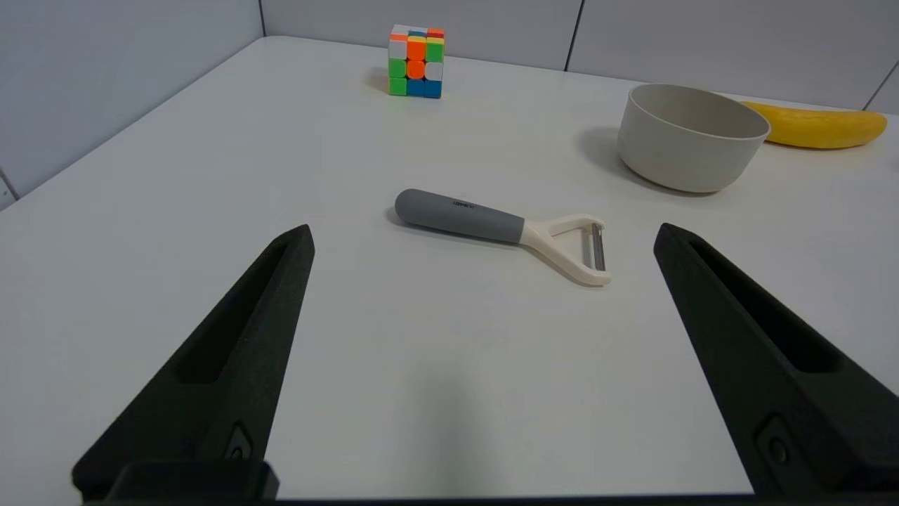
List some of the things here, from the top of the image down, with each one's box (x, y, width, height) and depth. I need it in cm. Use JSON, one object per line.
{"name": "rubik's cube", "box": [388, 25, 57, 73], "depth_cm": 45.2}
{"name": "white bowl", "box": [617, 84, 153, 109], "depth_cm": 34.5}
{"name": "yellow banana", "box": [743, 102, 144, 47], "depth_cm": 46.7}
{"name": "gray vegetable peeler", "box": [395, 189, 216, 97], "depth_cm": 29.6}

